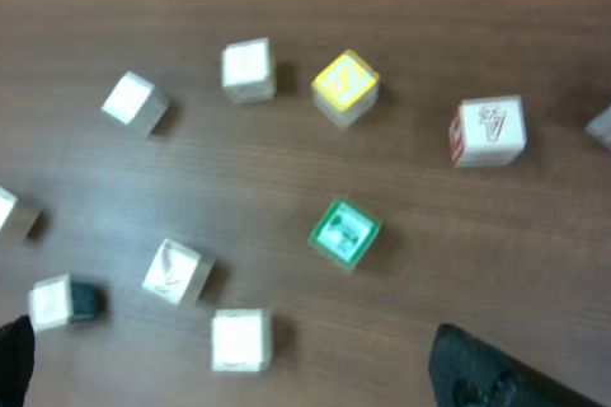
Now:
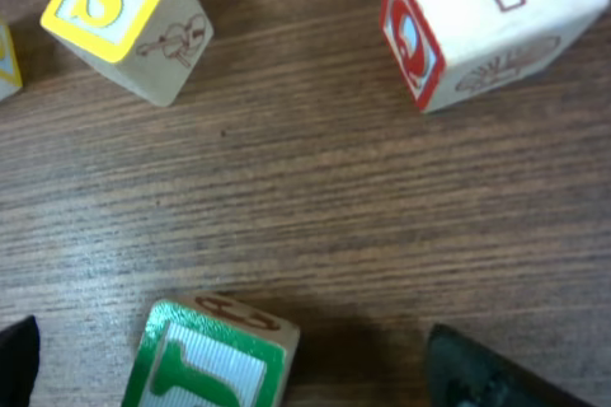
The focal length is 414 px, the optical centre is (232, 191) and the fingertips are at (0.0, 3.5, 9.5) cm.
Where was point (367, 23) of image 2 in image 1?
[444, 122]
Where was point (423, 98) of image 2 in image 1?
[454, 161]
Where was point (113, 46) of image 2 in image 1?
[341, 104]
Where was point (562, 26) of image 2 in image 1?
[507, 151]
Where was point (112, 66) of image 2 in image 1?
[336, 111]
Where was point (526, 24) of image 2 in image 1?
[494, 147]
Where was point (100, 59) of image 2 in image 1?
[334, 107]
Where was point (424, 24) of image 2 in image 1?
[463, 134]
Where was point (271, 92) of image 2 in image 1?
[393, 137]
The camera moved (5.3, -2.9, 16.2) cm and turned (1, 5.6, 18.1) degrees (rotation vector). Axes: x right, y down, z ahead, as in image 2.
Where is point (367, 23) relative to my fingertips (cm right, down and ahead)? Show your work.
Match in image 1: (444, 122)
Lens distortion: small
Corrected for the turn = (444, 122) rotated by (-1, -5.6, -18.1) degrees = (366, 78)
Shift in y = 78 - 23 = 55 px
Pixels from centre = 78 - 191 = -113 px
Depth = (focal length * move down - pixels from centre * move ahead) / shift = (414 * (-2.9) - (-113) * 16.2) / 55 = (-1200.6 - (-1830.6)) / 55 = 630 / 55 = 11.5 cm
Right of the camera = (x - centre x) * depth / focal length = (367 - 232) * 11.5 / 414 = 3.8 cm
Down from the camera = (y - centre y) * depth / focal length = (23 - 191) * 11.5 / 414 = -4.7 cm
Offset = (right, down, depth) - fingertips = (3.8, -4.7, 11.5) - (0.0, 3.5, 9.5) = (3.8, -8.2, 2.0) cm
Between the fingers? no
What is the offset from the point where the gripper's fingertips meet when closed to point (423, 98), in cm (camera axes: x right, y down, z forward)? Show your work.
Match in image 1: (454, 161)
Lens distortion: small, but there's too little parallax to triangulate reliably
Depth by eye ~ 10.3 cm
Right of the camera = (x - centre x) * depth / focal length = (423 - 232) * 10.3 / 414 = 4.8 cm
Down from the camera = (y - centre y) * depth / focal length = (98 - 191) * 10.3 / 414 = -2.3 cm
Offset = (right, down, depth) - fingertips = (4.8, -2.3, 10.3) - (0.0, 3.5, 9.5) = (4.8, -5.8, 0.8) cm
Between the fingers? no
